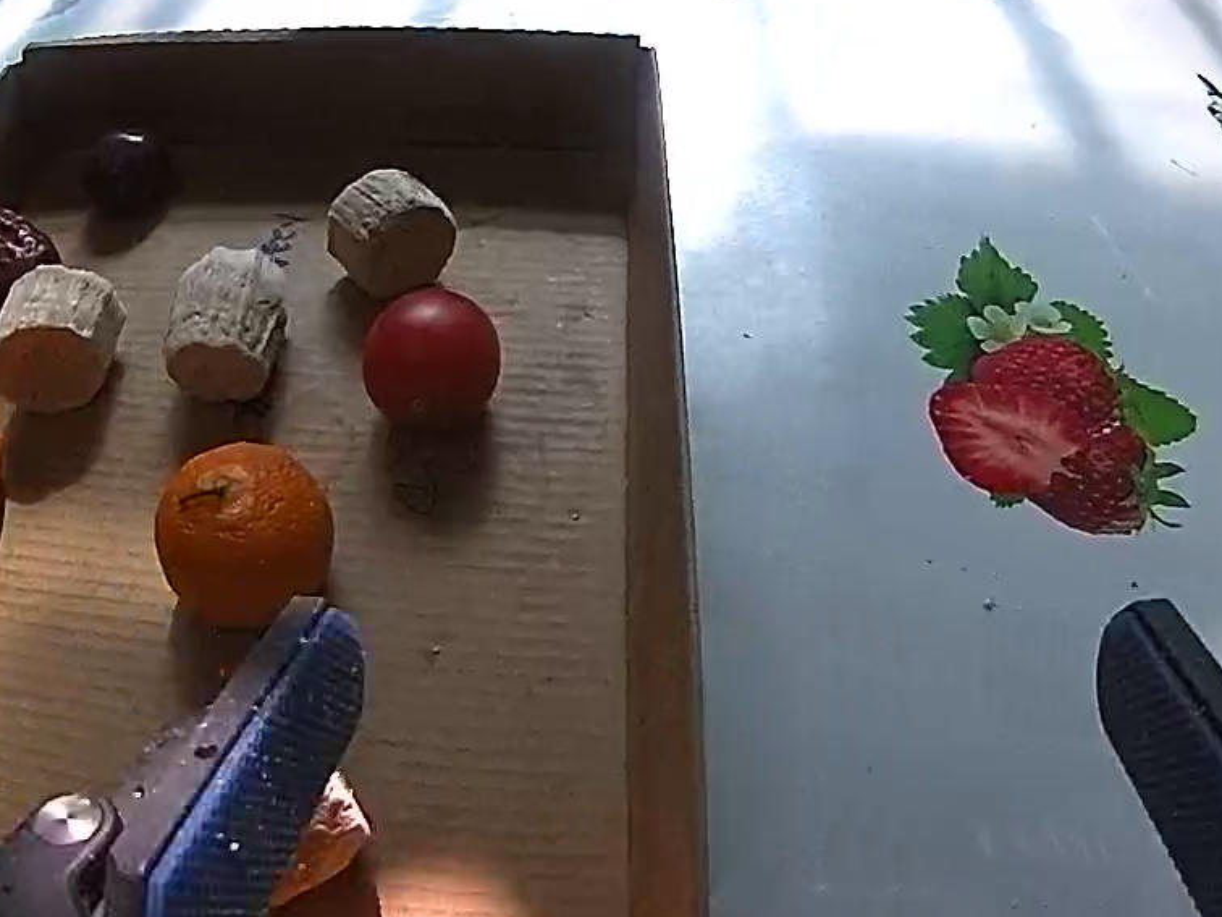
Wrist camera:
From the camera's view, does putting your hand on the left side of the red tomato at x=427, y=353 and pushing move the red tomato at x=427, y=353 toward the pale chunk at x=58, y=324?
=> no
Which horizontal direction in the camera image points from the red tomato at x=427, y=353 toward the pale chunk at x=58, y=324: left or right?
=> left
